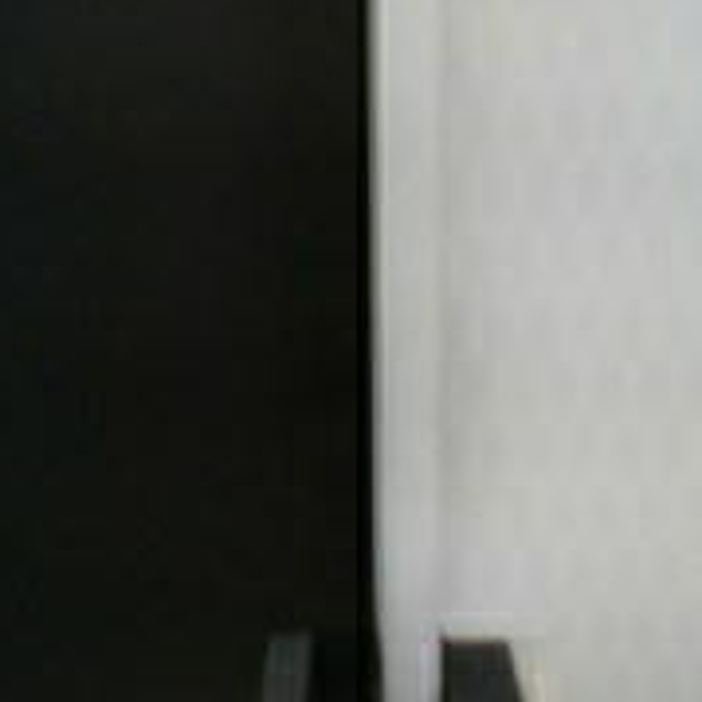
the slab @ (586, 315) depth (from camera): 0.100 m
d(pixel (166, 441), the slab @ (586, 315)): 0.069 m
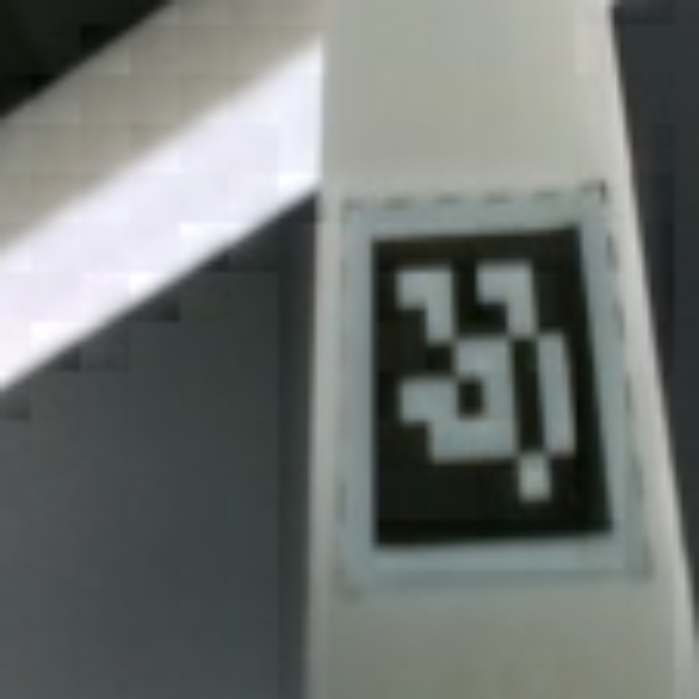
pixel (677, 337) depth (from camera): 0.289 m
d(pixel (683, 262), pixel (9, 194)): 0.181 m
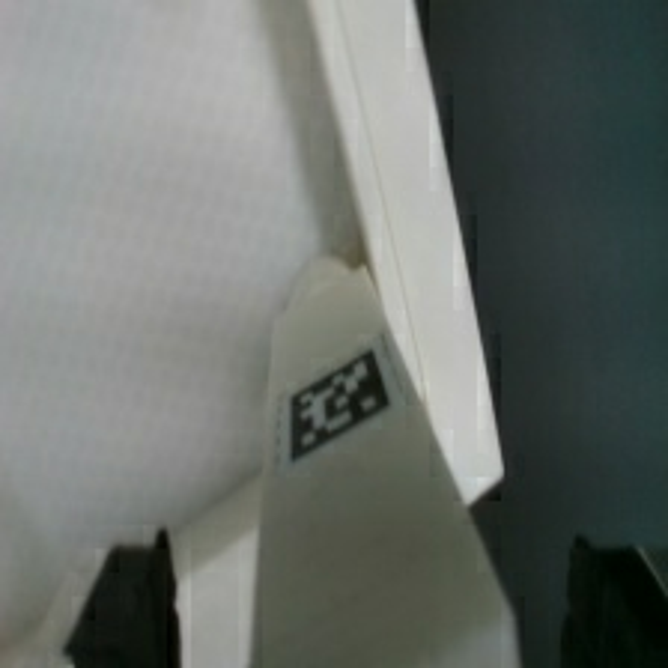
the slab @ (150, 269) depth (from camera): 0.168 m
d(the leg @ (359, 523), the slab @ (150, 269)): 0.124 m
